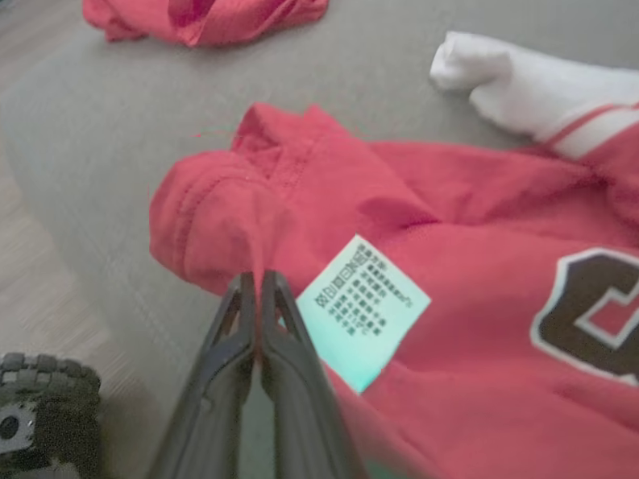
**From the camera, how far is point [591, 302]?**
16.7 cm

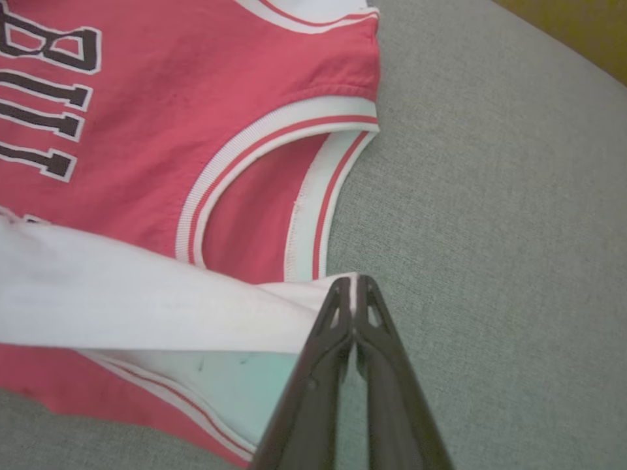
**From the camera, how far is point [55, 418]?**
14.9 cm

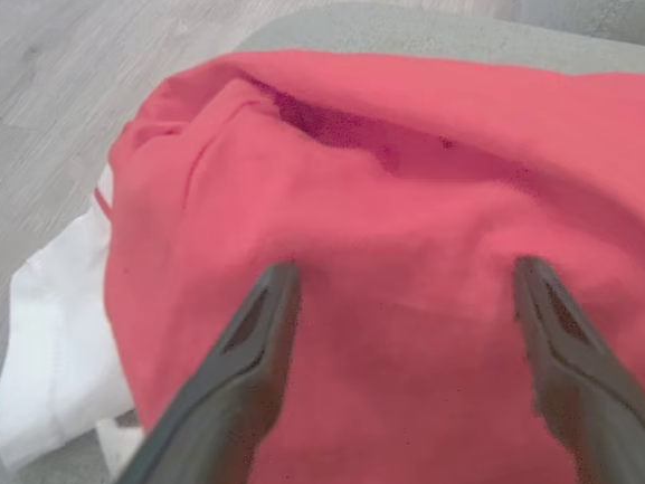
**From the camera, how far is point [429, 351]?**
10.5 cm

